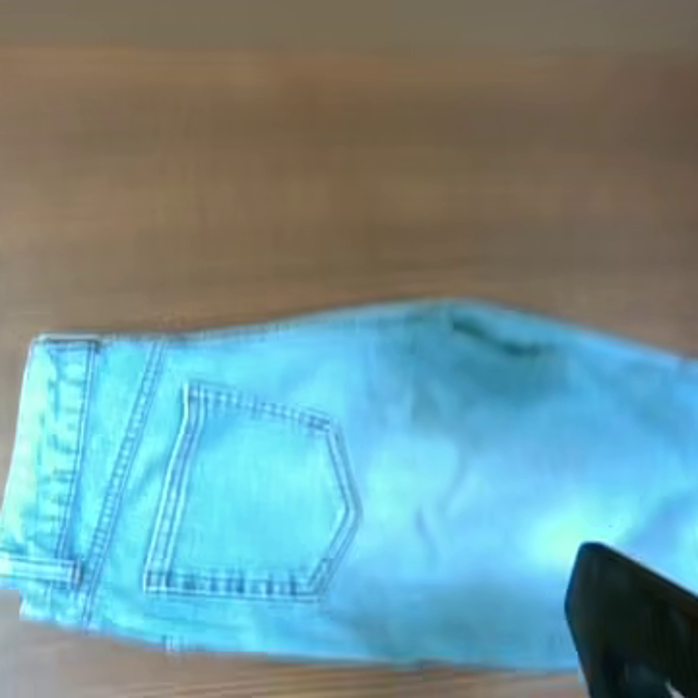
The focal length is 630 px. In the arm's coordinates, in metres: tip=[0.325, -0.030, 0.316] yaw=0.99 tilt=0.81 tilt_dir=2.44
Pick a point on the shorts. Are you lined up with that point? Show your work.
Shorts: at (425, 483)
Going straight down, the gripper lands at: (203, 577)
Offset right in the image ≈ 0.147 m
Offset up in the image ≈ 0.061 m
Image right, in the arm's axes = (cos(yaw), sin(yaw)) = (cos(0.99), sin(0.99)) = (0.549, 0.836)
Image up, in the arm's axes = (-sin(yaw), cos(yaw)) = (-0.836, 0.549)
Move = offset right * image right + offset up * image up = 0.147 * (0.549, 0.836) + 0.061 * (-0.836, 0.549) = (0.030, 0.156) m
New position = tip + move = (0.325, -0.030) + (0.030, 0.156) = (0.355, 0.126) m
Length of the move = sqrt(0.030^2 + 0.156^2) = 0.159 m
Lined up (within 0.02 m)? 0.159 >= 0.02, so no
